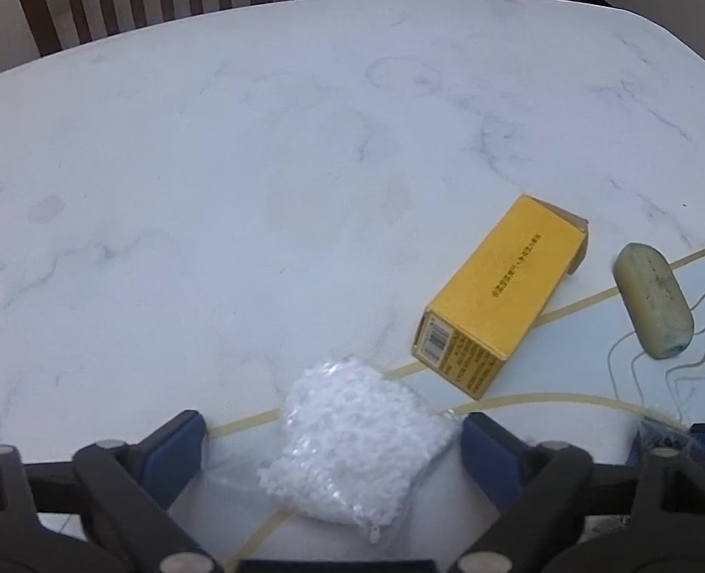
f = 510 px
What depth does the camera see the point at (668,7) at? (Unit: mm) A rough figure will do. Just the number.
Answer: 1552
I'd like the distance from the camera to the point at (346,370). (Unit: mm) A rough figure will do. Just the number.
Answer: 154
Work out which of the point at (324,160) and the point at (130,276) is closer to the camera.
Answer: point at (130,276)
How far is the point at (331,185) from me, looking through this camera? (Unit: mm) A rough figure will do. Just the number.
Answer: 224
